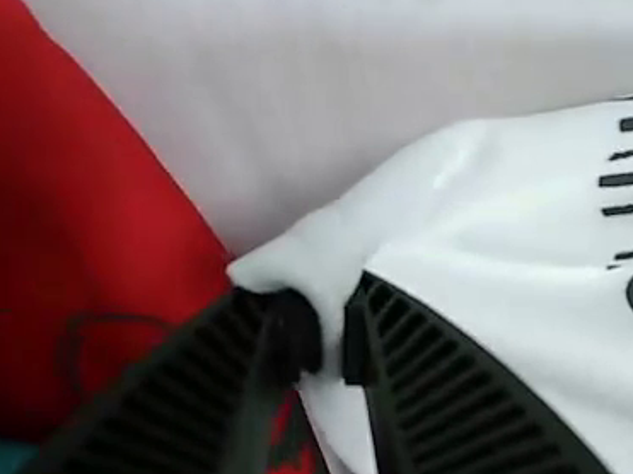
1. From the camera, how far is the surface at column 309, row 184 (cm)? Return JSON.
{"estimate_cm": 16.5}
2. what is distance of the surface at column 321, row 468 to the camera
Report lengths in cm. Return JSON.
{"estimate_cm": 18.3}
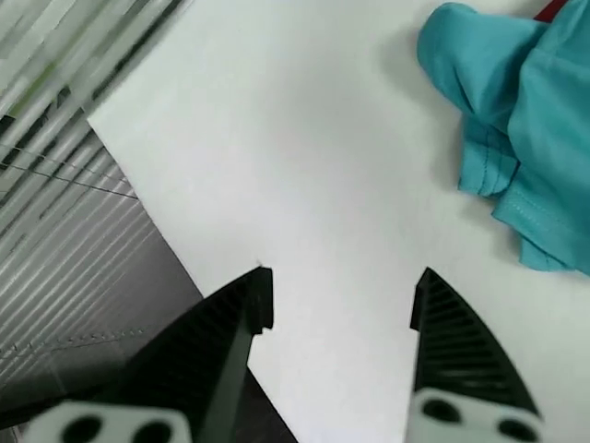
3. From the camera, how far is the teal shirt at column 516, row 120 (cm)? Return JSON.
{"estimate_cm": 17.8}
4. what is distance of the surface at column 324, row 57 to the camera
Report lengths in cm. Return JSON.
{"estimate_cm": 24.1}
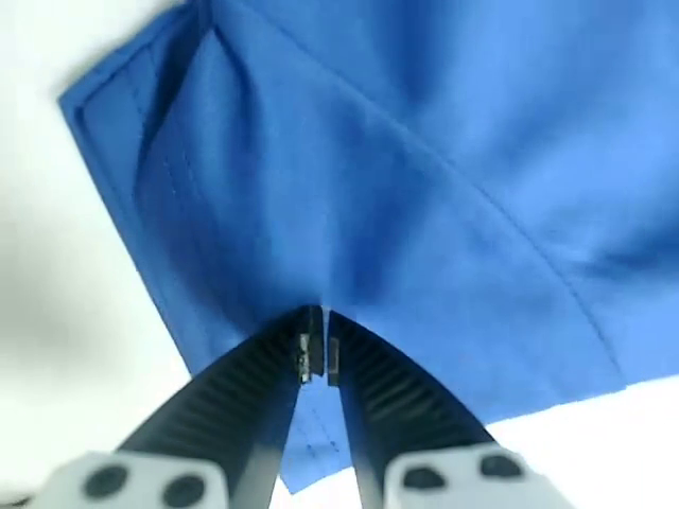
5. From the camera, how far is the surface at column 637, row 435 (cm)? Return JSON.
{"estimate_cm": 15.7}
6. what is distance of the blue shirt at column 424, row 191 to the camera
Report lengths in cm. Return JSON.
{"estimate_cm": 12.5}
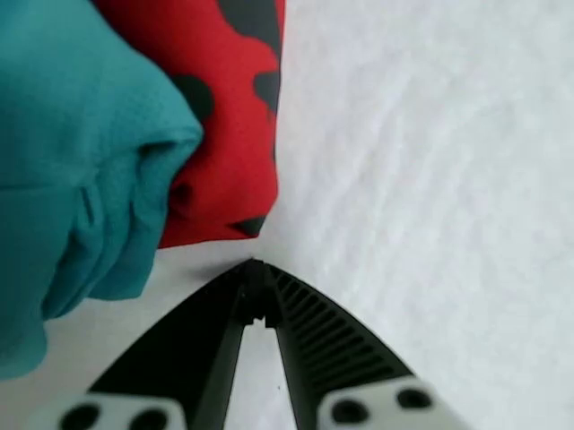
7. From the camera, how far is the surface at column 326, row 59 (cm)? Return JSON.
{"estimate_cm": 10.4}
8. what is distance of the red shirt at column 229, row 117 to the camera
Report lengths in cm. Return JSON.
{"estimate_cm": 8.9}
